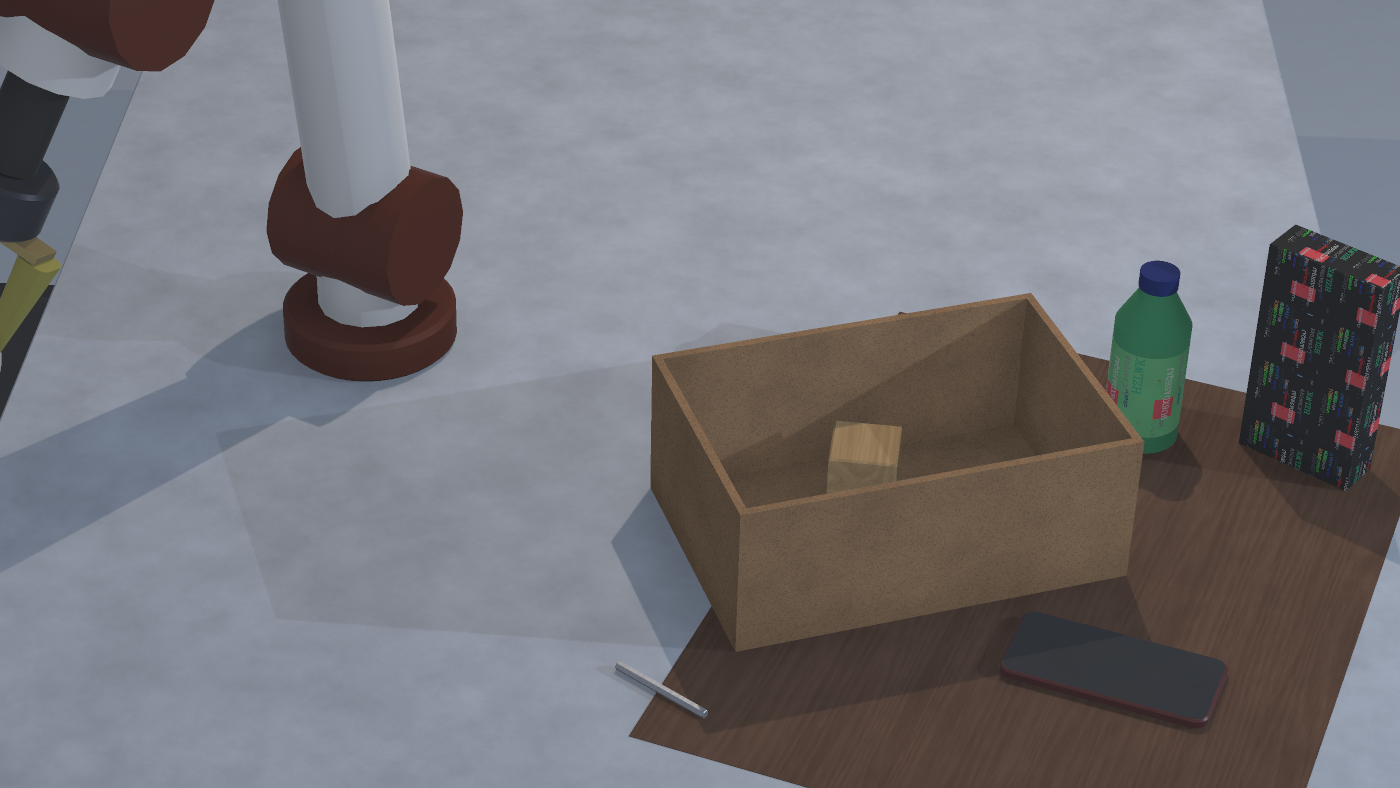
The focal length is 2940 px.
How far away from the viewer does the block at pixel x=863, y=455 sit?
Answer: 7.1 ft
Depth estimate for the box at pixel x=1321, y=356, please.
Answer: 7.2 ft
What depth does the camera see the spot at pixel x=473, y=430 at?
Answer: 7.4 ft
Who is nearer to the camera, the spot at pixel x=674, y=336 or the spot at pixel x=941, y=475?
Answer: the spot at pixel x=941, y=475
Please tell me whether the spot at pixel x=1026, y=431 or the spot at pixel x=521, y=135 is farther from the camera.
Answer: the spot at pixel x=521, y=135
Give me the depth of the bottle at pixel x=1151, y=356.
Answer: 7.2 ft
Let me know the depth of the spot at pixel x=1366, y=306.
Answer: 7.0 ft
